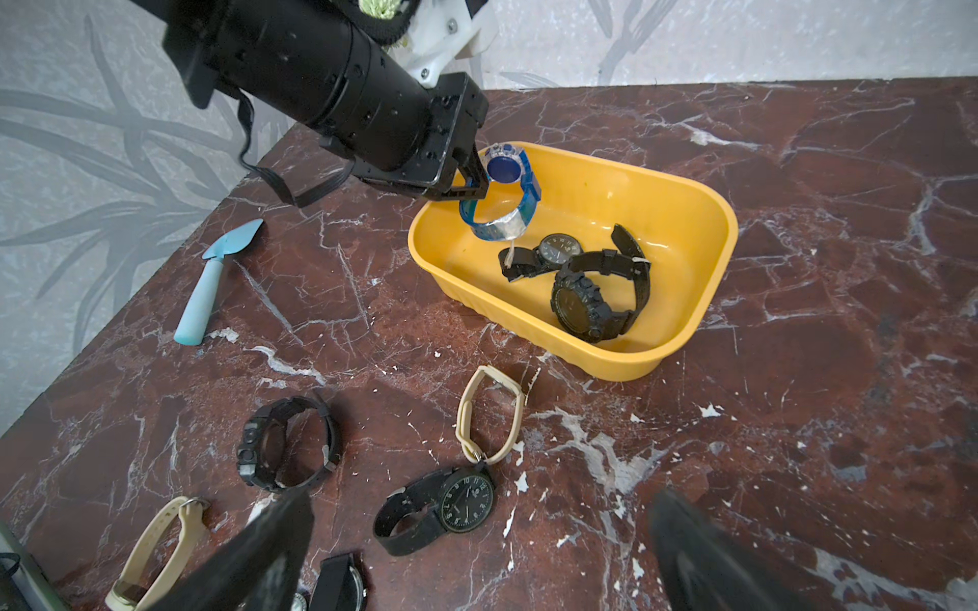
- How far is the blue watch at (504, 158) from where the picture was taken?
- around 11 inches
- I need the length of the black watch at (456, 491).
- around 4 inches
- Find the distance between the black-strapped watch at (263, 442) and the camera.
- around 11 inches
